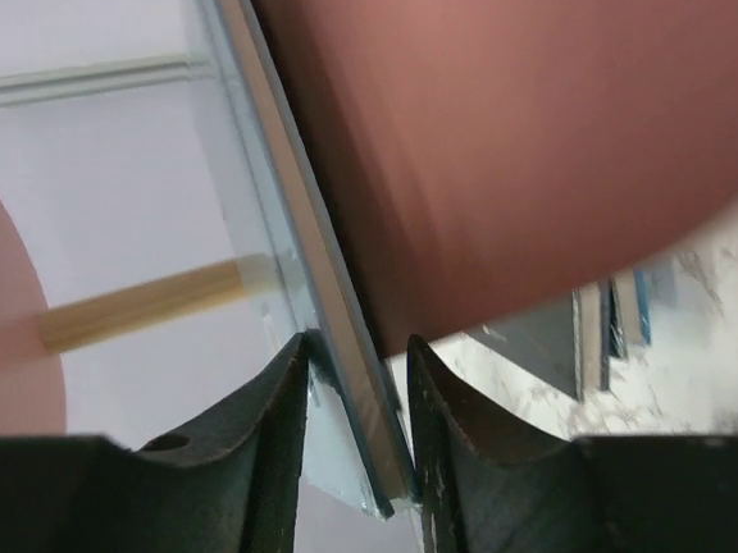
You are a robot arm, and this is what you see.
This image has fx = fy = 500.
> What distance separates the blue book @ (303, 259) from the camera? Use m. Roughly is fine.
Seen from the camera, the blue book @ (303, 259) lies at a depth of 0.13 meters.
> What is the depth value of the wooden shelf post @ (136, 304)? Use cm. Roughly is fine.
The wooden shelf post @ (136, 304) appears at a camera distance of 32 centimeters.
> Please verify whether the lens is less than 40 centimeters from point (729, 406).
Yes.
